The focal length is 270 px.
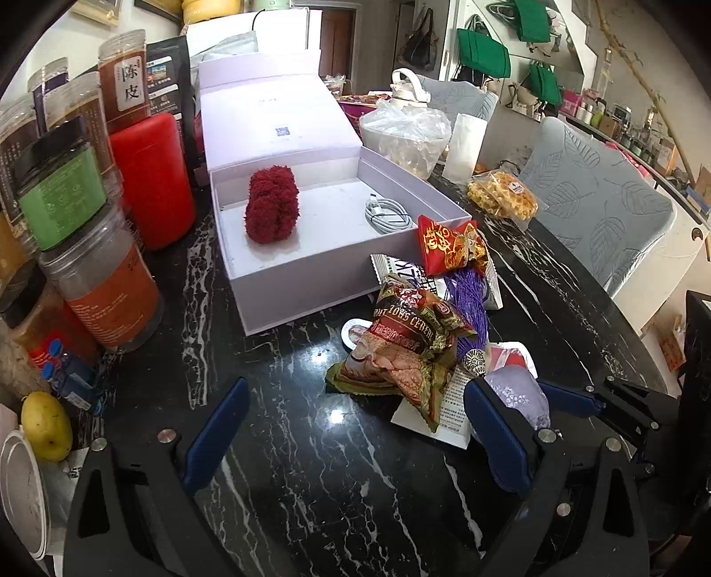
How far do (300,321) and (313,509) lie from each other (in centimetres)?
14.0

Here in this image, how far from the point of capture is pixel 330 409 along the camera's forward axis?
0.552ft

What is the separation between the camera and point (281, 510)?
0.12m

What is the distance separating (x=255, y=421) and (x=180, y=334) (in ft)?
0.34

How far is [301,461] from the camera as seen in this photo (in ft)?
0.47

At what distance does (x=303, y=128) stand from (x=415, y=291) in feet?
1.05

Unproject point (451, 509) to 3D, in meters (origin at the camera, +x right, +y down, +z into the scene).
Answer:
(0.060, 0.129, 0.124)

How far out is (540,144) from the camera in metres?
0.51

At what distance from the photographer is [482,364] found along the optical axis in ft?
0.53

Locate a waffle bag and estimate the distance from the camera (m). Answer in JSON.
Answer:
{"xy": [502, 199], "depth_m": 0.326}

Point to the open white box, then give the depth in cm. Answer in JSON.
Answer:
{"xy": [312, 267], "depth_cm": 18.7}

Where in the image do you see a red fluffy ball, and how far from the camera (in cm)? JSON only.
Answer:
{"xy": [271, 204], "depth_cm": 23.8}

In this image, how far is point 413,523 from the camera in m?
0.12

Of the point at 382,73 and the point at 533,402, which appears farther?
the point at 382,73

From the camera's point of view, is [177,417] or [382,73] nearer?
[177,417]

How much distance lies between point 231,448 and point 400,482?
0.11m

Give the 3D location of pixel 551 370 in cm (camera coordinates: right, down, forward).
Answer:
(17.8, 6.3, 19.3)

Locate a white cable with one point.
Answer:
(385, 212)

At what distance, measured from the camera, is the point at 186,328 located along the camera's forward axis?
0.20 meters

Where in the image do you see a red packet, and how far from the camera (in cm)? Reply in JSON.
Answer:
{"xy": [449, 244], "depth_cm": 19.1}

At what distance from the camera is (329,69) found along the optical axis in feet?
8.88

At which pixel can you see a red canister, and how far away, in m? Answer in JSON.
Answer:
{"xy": [150, 177], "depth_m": 0.202}

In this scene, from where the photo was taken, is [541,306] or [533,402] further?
[541,306]
